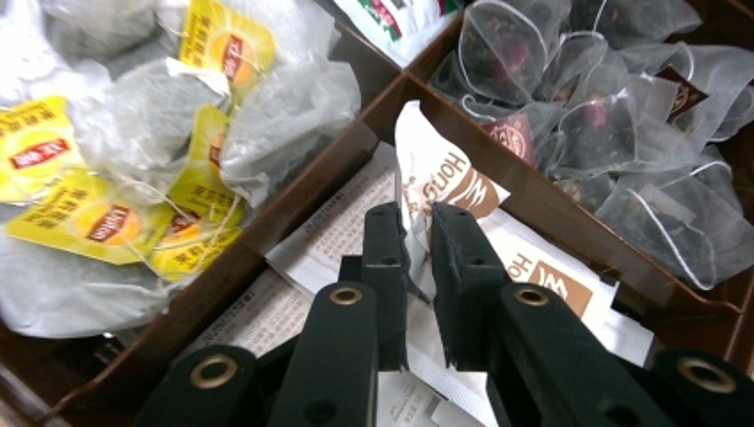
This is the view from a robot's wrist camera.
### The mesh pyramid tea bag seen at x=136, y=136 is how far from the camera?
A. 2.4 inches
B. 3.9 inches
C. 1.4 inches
B.

